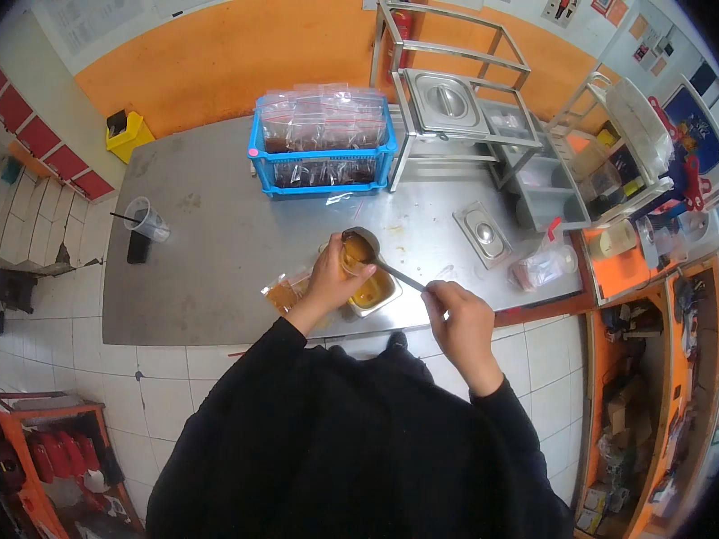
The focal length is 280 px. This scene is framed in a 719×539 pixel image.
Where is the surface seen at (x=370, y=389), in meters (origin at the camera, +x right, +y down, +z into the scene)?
(0.018, 0.172, 0.369)

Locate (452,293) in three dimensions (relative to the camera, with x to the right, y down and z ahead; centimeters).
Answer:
(11.0, 2.8, 31.3)

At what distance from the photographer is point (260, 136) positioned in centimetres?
51.7

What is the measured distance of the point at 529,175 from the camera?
68.7 cm

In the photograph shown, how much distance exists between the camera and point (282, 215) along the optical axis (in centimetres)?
67.4

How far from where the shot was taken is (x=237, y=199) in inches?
26.47

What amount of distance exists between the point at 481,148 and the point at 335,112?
47.9 centimetres

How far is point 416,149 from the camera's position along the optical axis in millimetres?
836

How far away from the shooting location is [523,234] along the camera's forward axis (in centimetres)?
71.9

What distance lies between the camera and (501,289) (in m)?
0.655

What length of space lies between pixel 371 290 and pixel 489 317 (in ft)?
1.118

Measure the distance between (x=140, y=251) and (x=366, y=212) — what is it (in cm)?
63.9

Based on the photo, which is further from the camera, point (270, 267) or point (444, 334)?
point (270, 267)

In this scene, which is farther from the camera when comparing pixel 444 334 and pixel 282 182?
pixel 282 182

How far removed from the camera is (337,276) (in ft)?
1.315

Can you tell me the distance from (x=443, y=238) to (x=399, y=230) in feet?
0.388

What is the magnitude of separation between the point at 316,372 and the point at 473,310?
0.777 ft

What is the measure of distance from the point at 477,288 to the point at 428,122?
413 mm

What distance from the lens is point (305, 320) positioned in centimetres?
39.5

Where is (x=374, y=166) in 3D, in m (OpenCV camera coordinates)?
(0.042, -0.272, 0.694)
